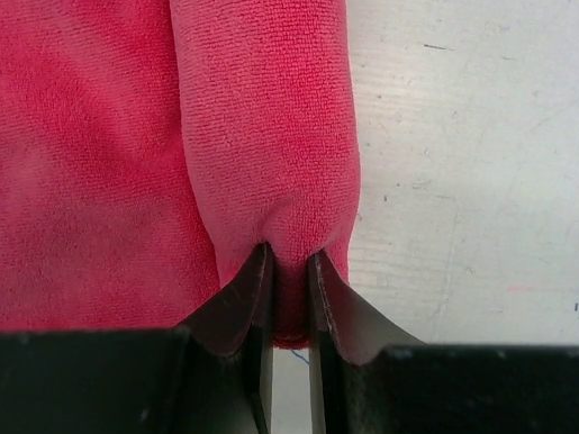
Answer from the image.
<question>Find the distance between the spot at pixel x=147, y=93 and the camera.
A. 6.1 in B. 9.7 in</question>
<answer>A</answer>
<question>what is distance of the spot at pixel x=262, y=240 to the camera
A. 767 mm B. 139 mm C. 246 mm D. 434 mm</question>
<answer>B</answer>
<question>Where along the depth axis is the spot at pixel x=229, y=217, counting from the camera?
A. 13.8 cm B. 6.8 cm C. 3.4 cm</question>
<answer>A</answer>
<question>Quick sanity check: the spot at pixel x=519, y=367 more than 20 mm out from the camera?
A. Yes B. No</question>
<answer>A</answer>
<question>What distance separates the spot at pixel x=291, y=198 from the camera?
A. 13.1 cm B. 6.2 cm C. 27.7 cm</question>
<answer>A</answer>
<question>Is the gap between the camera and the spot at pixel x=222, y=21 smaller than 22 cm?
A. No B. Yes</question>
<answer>B</answer>
